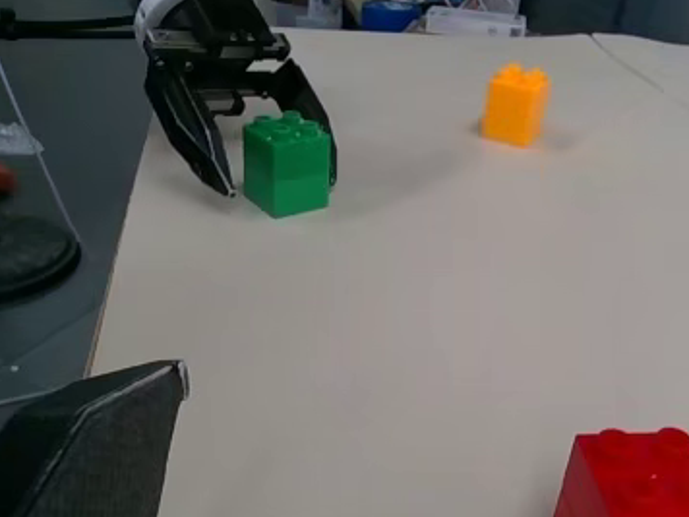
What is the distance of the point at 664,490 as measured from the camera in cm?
16.8

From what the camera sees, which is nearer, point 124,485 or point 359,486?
point 124,485

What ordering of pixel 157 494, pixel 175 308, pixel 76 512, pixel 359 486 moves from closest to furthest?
pixel 76 512 < pixel 157 494 < pixel 359 486 < pixel 175 308

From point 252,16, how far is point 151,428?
0.35 meters

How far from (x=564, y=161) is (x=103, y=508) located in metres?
0.42

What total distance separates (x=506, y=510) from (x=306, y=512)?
5.7 centimetres

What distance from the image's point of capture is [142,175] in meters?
0.42

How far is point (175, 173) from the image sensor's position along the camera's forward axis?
42.1cm

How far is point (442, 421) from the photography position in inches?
9.64

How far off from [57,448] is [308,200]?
31.5cm

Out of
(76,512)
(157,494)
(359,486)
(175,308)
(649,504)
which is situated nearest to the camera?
(76,512)

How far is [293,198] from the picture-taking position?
37.6 cm

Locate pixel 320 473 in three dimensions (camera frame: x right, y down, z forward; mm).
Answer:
(-7, 63, 223)

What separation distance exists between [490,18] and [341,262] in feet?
3.62

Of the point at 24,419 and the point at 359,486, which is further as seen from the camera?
the point at 359,486

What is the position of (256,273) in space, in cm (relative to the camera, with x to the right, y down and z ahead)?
(-3.7, 0.7, 33.0)

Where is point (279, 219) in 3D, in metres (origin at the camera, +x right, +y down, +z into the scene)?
(-0.030, -0.018, 0.376)

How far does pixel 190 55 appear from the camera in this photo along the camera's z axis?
0.41 meters

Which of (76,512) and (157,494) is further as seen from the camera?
(157,494)

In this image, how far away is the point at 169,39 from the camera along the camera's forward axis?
1.323 ft

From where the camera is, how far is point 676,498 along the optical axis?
0.17m

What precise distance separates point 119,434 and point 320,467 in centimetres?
15.2

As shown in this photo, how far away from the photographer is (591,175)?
1.448ft
